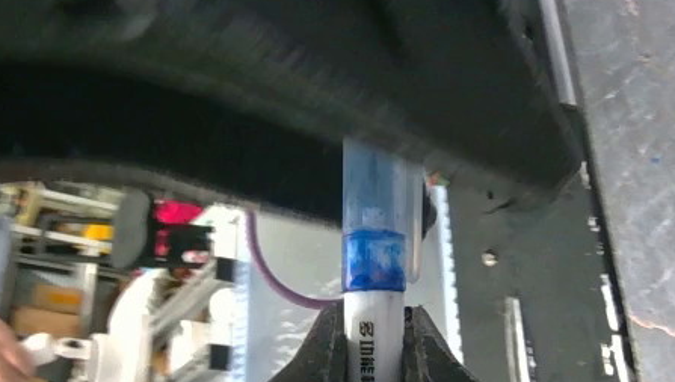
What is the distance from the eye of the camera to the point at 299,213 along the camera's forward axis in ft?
0.445

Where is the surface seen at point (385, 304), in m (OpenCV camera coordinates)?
(0.009, 0.020, 0.115)

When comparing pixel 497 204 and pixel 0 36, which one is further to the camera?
pixel 497 204

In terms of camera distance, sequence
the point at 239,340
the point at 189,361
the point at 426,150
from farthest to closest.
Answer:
the point at 189,361
the point at 239,340
the point at 426,150

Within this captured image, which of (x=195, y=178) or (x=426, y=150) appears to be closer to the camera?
(x=426, y=150)

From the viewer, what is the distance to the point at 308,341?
0.378ft

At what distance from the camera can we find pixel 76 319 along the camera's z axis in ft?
11.577

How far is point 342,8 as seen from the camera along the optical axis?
0.294 ft

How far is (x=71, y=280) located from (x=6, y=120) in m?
3.893

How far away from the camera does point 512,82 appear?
0.107 m

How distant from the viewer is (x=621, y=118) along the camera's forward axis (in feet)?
1.143

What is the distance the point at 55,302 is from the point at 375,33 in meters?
3.840

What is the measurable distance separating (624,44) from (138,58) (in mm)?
340

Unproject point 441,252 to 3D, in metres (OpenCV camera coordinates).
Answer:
(0.073, 0.044, 0.452)

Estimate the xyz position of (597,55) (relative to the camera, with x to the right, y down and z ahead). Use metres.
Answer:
(0.151, -0.079, 0.375)

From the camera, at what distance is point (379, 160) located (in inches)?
4.88

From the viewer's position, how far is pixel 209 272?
2.616 feet

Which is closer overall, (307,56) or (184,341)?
(307,56)

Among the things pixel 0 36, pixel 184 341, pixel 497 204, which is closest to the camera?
pixel 0 36

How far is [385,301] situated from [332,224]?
29 millimetres

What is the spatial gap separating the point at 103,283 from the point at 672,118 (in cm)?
379.7

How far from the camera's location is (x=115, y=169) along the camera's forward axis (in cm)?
12.0

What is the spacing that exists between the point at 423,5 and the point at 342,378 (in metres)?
0.058
